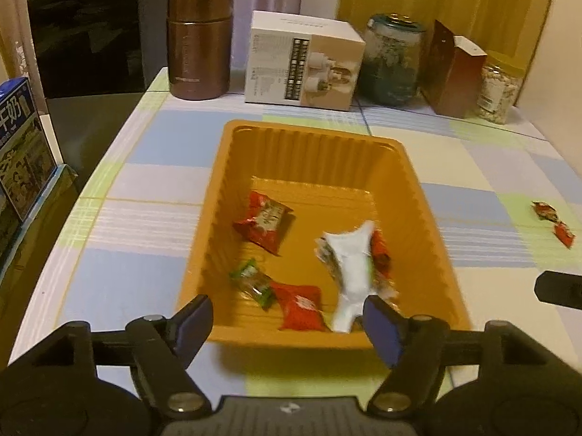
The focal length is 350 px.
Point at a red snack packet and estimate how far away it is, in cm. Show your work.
Pixel: (262, 224)
Edges: (253, 241), (275, 201)
Span in pixels = √((275 − 253)² + (241 − 201)²) = 46 px
Physical span ≈ 4.6 cm
Depth = focal length × physical span ÷ span in pixels = 350 × 4.6 ÷ 46 = 35.0 cm
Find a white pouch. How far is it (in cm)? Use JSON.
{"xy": [353, 271], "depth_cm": 28.4}
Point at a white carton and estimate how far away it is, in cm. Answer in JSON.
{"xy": [306, 58], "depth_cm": 51.4}
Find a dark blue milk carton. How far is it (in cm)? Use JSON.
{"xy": [11, 143], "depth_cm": 58.6}
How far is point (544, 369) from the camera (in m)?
0.06
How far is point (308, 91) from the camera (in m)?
0.55
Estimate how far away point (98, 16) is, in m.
0.61
